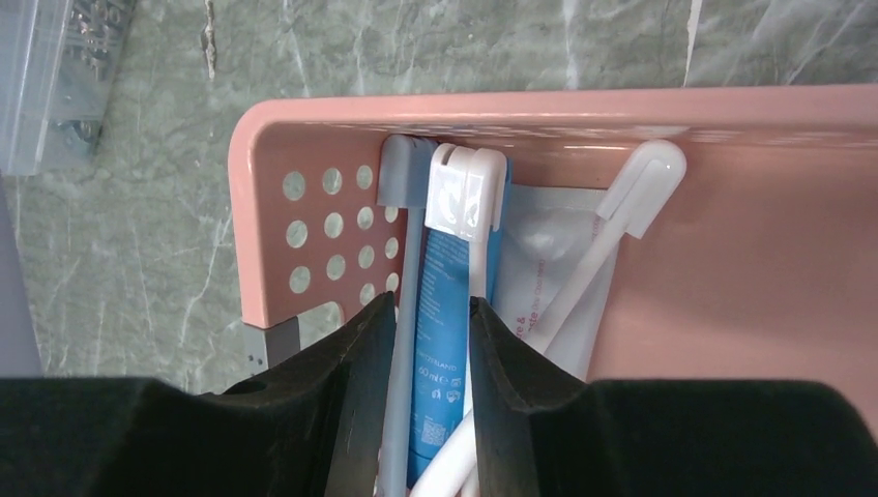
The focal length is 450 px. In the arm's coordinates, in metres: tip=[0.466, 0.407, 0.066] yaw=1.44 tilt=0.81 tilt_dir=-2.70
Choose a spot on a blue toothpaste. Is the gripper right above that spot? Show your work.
Blue toothpaste: at (443, 295)
Where the gripper would land: (459, 286)
Offset right in the image ≈ -0.007 m
Offset up in the image ≈ -0.005 m
Image right, in the arm's axes = (cos(yaw), sin(yaw)) = (cos(1.44), sin(1.44)) = (0.130, 0.991)
Image up, in the arm's axes = (-sin(yaw), cos(yaw)) = (-0.991, 0.130)
Move = offset right × image right + offset up × image up = -0.007 × (0.130, 0.991) + (-0.005) × (-0.991, 0.130) = (0.004, -0.008) m
New position = tip + move = (0.466, 0.407) + (0.004, -0.008) = (0.470, 0.399) m
Length of the move = √(0.004² + (-0.008)²) = 0.009 m
Lined up (within 0.02 m)? 0.009 < 0.02, so yes
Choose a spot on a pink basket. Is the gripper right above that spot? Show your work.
Pink basket: at (744, 290)
Where the gripper would land: (459, 286)
Offset right in the image ≈ 0.090 m
Offset up in the image ≈ 0.005 m
Image right, in the arm's axes = (cos(yaw), sin(yaw)) = (cos(1.44), sin(1.44)) = (0.130, 0.991)
Image up, in the arm's axes = (-sin(yaw), cos(yaw)) = (-0.991, 0.130)
Move = offset right × image right + offset up × image up = 0.090 × (0.130, 0.991) + 0.005 × (-0.991, 0.130) = (0.007, 0.090) m
New position = tip + move = (0.466, 0.407) + (0.007, 0.090) = (0.473, 0.497) m
Length of the move = √(0.007² + 0.090²) = 0.090 m
Lined up (within 0.02 m)? 0.090 ≥ 0.02, so no
